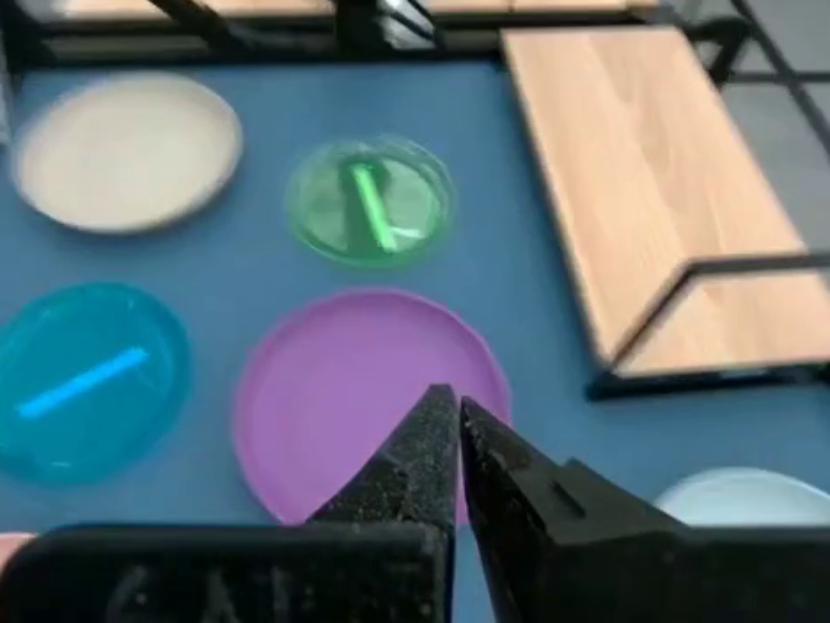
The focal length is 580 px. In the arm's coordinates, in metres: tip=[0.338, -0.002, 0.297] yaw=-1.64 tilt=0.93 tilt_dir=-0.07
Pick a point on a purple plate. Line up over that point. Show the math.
Purple plate: at (348, 362)
Where the gripper would land: (403, 595)
Offset right in the image ~ -0.042 m
Offset up in the image ~ 0.159 m
Image right, in the arm's axes = (cos(yaw), sin(yaw)) = (cos(-1.64), sin(-1.64)) = (-0.069, -0.998)
Image up, in the arm's axes = (-sin(yaw), cos(yaw)) = (0.998, -0.069)
Move = offset right * image right + offset up * image up = -0.042 * (-0.069, -0.998) + 0.159 * (0.998, -0.069) = (0.162, 0.031) m
New position = tip + move = (0.338, -0.002) + (0.162, 0.031) = (0.500, 0.029) m
Distance to move = sqrt(0.162**2 + 0.031**2) = 0.165 m
Lined up before the move (within 0.02 m)? 0.165 >= 0.02, so no
